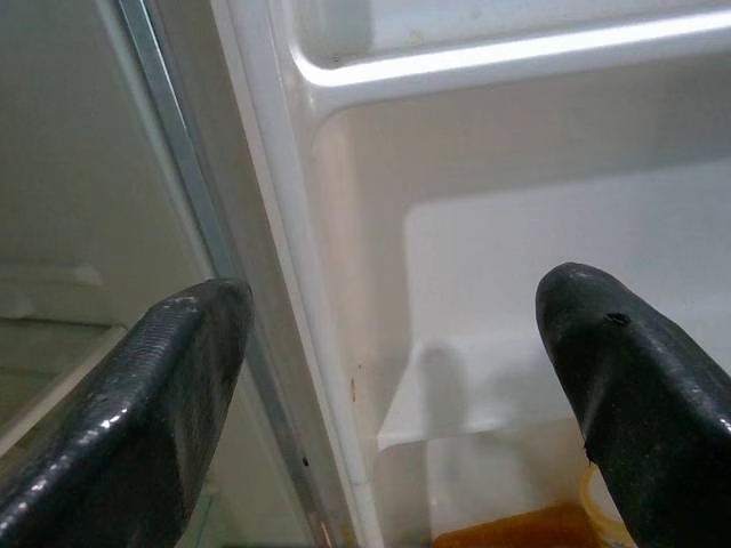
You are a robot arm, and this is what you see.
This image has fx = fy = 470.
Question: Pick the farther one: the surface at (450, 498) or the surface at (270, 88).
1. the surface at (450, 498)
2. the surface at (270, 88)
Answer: 1. the surface at (450, 498)

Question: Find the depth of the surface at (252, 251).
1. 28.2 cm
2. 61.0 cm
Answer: 1. 28.2 cm

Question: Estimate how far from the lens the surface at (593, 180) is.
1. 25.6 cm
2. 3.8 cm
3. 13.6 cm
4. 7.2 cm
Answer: 1. 25.6 cm

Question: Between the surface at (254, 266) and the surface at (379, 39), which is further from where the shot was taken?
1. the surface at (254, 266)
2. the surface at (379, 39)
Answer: 1. the surface at (254, 266)

